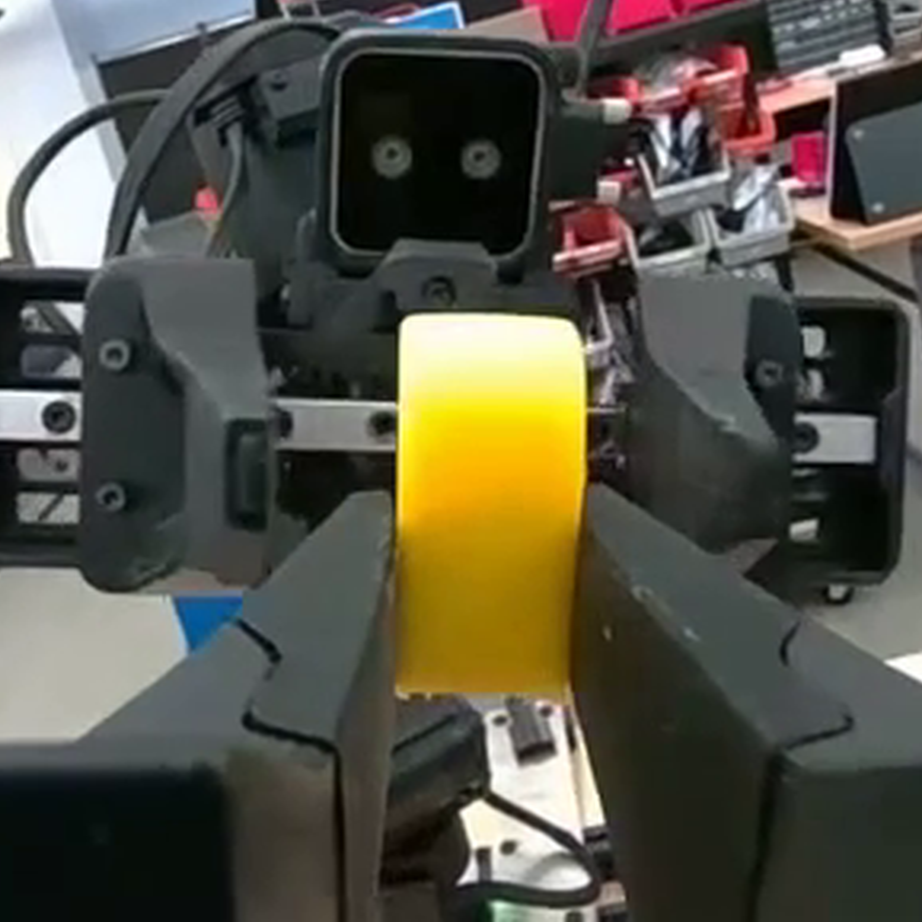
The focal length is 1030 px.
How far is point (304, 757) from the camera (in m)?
0.055
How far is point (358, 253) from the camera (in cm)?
22.2
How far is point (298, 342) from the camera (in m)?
0.203
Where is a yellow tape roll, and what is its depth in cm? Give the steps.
Position in the image: (492, 454)
Endpoints: (484, 689), (495, 316)
Size in pixels = √((495 − 484)² + (689 − 316)²) = 373 px
Real size ≈ 3.5 cm
Distance from the camera = focal length × real size ÷ size in pixels = 1030 × 3.5 ÷ 373 = 9.7 cm
